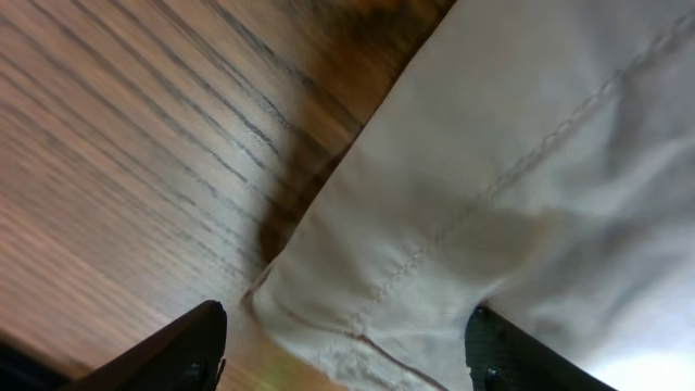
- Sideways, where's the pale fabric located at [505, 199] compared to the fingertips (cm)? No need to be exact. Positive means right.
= +4
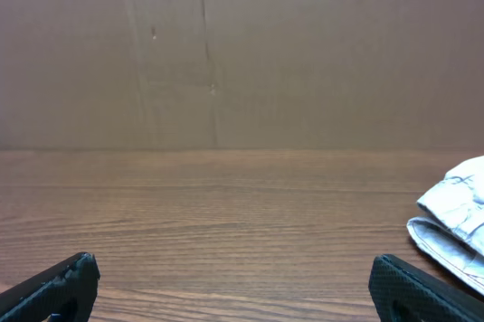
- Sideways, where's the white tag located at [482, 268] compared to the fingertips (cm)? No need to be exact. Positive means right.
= +23
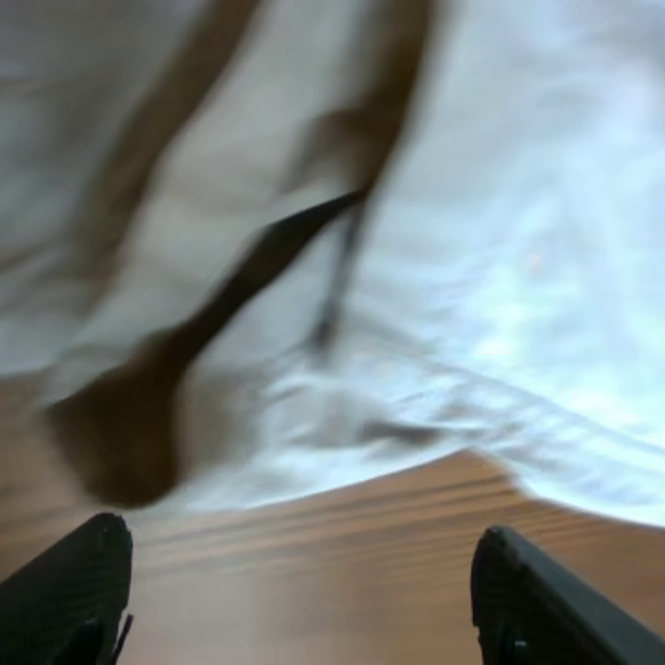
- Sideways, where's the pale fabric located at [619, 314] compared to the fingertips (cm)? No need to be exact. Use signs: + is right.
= +11
